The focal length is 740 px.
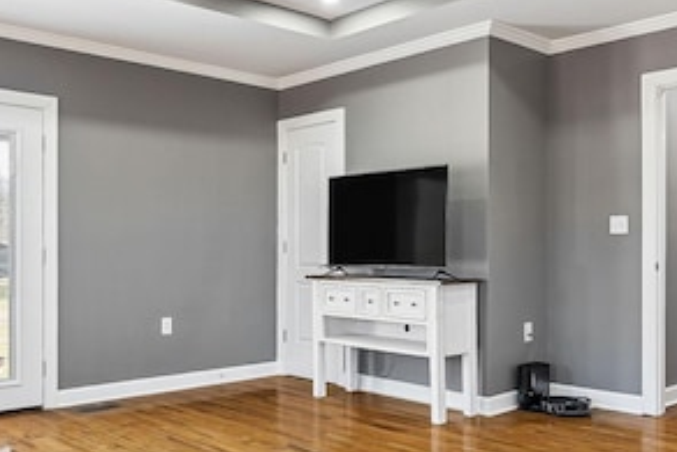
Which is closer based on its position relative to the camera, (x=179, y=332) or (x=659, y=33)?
(x=659, y=33)

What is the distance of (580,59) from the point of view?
4912mm

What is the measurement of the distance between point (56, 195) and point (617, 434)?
145 inches

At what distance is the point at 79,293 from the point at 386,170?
222 centimetres

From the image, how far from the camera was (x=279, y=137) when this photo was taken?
19.9ft

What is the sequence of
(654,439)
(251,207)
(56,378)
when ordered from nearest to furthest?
(654,439)
(56,378)
(251,207)

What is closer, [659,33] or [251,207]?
[659,33]

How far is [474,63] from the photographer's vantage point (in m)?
4.68

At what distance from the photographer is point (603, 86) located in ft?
15.8

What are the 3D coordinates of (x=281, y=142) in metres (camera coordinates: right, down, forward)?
(-0.46, -0.67, 6.04)

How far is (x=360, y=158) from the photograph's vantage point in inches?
212

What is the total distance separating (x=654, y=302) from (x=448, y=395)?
138cm

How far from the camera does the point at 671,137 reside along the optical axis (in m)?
5.15

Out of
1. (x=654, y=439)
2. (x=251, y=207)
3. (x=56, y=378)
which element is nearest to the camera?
(x=654, y=439)

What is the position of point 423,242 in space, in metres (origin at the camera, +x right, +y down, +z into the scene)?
(0.52, 0.10, 4.63)

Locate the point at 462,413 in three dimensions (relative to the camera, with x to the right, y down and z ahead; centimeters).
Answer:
(77, 117, 459)

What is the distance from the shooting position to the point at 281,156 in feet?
19.8

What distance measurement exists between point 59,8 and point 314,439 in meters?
2.81

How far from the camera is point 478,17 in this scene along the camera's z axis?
446 cm

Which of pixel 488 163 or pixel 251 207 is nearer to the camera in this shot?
pixel 488 163

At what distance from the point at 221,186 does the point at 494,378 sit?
8.15ft

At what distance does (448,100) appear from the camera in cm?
482

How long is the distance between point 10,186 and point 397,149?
253cm
